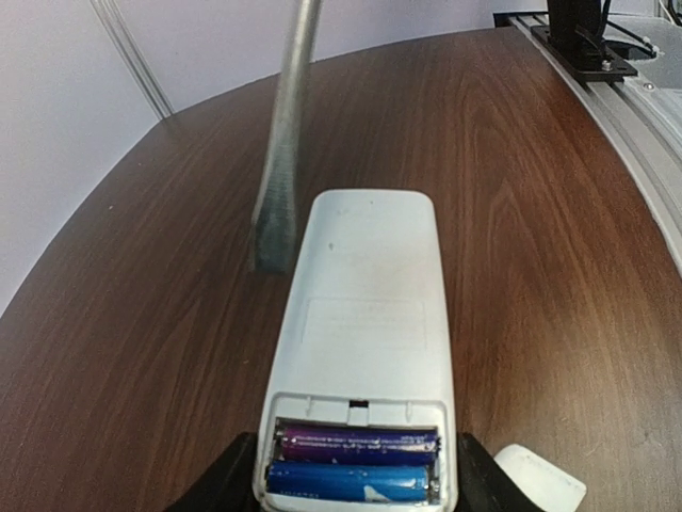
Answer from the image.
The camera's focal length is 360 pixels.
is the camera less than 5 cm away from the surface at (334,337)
Nope
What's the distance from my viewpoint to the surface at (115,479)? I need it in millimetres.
Somewhere near 141 mm.
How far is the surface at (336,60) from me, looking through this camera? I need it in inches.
19.4 in, roughly.
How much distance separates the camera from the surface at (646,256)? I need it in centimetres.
The surface at (646,256) sits about 13.3 cm away.
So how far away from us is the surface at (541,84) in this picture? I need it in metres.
0.267 m, roughly.
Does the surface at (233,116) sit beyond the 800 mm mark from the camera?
Nope
